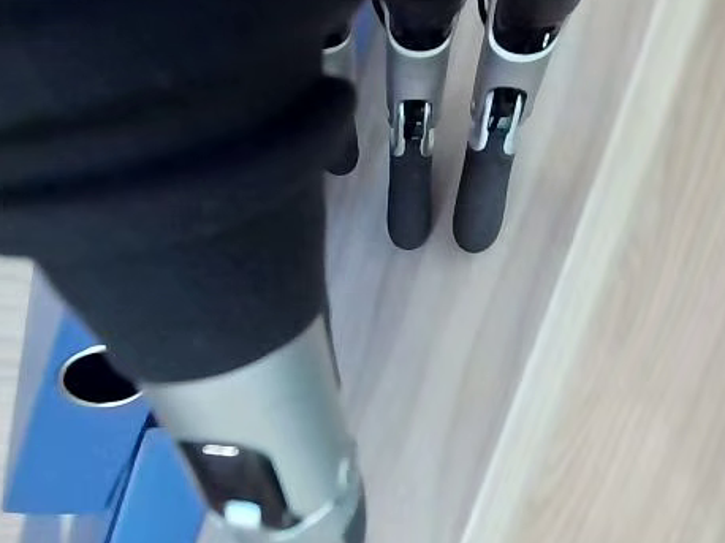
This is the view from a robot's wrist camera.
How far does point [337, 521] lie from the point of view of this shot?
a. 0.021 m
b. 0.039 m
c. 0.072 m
c
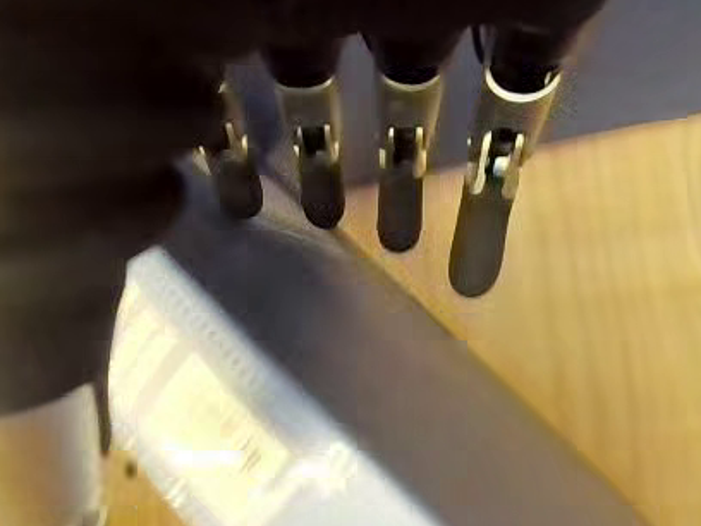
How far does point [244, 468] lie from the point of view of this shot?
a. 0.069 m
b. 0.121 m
b
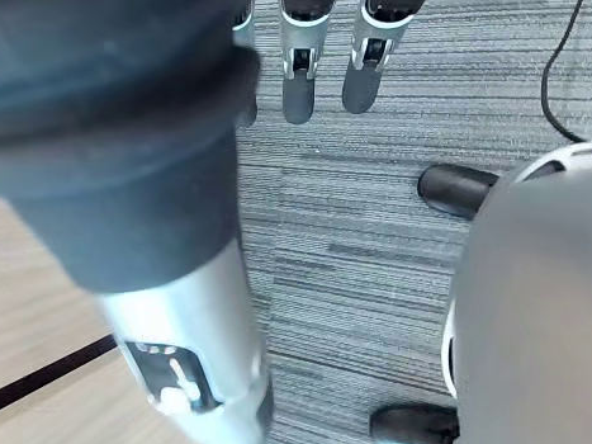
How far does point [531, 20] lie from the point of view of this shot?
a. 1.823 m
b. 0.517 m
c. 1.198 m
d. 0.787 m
b
